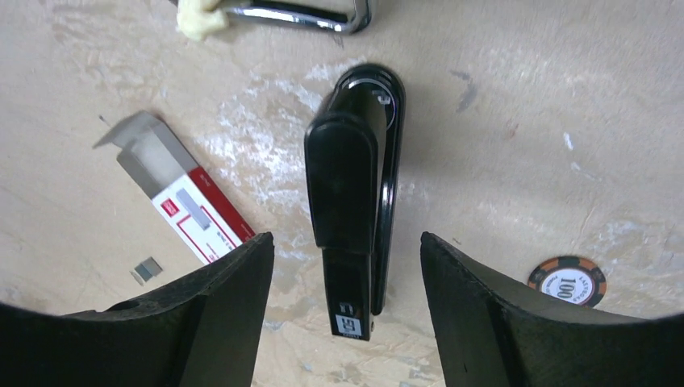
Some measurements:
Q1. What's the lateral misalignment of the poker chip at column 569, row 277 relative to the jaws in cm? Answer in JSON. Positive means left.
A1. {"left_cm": -12.5}

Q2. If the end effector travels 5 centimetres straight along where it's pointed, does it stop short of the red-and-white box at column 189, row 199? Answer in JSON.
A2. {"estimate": true}

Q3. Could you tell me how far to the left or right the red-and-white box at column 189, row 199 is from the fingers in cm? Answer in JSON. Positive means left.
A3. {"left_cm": 9.4}

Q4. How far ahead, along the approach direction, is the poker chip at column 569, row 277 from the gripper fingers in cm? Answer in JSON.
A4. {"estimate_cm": 1.8}

